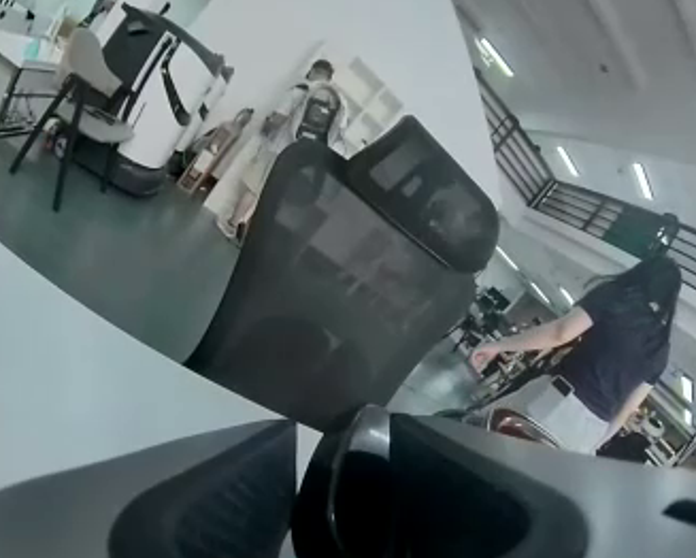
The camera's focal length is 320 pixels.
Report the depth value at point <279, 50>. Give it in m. It's about 2.73m away.
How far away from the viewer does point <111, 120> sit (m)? Looks like 1.46m.
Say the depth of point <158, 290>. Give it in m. About 1.63m from the camera.
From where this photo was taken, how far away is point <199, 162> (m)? Maybe 2.69m.
